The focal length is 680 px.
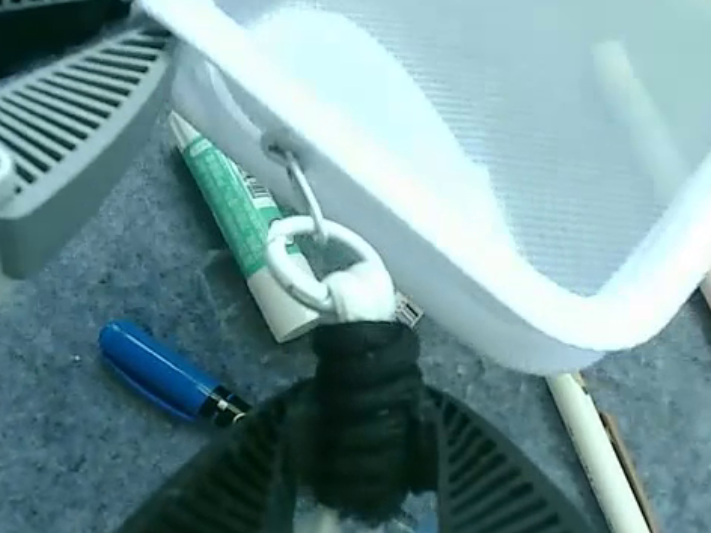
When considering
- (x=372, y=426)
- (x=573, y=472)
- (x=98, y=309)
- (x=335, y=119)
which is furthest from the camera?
(x=98, y=309)

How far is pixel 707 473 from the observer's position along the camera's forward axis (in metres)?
0.205

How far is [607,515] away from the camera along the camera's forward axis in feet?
0.657

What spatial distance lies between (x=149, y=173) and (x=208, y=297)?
0.048 m

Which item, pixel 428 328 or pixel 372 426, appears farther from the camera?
pixel 428 328

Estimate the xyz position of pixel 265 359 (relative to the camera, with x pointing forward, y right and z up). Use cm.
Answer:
(22.2, -2.9, -3.0)

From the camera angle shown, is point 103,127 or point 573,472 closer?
point 103,127

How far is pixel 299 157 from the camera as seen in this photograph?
0.135m

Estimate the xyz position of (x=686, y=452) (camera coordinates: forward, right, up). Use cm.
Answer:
(20.7, 10.4, -5.8)

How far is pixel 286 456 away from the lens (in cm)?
10.7

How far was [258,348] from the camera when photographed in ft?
0.731

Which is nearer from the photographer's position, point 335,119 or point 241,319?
point 335,119

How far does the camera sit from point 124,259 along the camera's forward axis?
232 millimetres

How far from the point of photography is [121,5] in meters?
0.140

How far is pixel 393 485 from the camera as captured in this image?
11.3cm

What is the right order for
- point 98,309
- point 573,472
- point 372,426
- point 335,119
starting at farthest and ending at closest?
point 98,309 → point 573,472 → point 335,119 → point 372,426

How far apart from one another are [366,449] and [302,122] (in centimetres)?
6.1

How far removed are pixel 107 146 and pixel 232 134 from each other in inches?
1.39

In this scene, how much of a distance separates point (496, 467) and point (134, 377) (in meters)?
0.146

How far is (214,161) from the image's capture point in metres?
0.216

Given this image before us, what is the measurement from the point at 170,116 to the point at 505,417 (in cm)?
14.3

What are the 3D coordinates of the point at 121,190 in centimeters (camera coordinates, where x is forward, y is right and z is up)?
(23.7, -7.9, 2.6)

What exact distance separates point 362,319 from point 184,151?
0.447 feet
